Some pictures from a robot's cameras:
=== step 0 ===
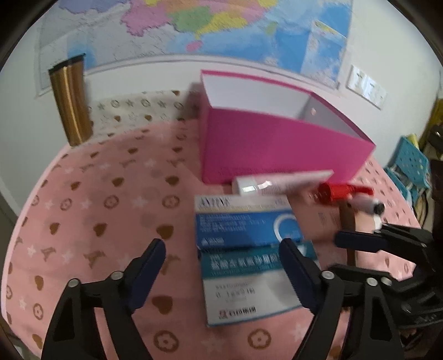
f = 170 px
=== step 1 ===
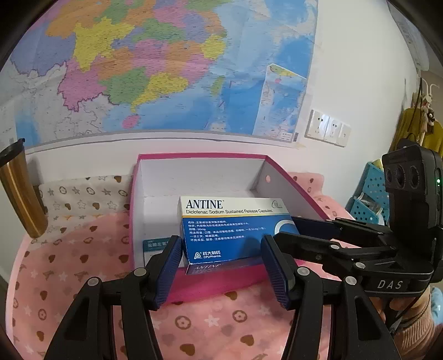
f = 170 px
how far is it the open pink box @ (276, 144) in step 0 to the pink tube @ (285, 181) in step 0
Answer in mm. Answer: Close to 47 millimeters.
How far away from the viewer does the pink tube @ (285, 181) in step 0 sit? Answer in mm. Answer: Depth: 199 millimeters.
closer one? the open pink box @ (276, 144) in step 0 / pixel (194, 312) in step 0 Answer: Should be pixel (194, 312) in step 0.
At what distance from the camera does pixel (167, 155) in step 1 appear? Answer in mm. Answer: The depth is 313 millimeters.
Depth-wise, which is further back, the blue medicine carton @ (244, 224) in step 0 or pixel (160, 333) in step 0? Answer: That's the blue medicine carton @ (244, 224) in step 0.
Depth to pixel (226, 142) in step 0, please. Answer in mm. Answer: About 177 millimeters.
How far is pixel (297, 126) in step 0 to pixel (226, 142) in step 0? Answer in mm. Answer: roughly 82 millimeters
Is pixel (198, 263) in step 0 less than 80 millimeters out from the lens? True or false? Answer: false
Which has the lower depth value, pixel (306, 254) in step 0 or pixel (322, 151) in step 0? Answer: It's pixel (306, 254) in step 0.
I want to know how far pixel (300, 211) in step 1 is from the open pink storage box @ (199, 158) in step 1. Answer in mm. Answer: I'd say 228 millimeters.
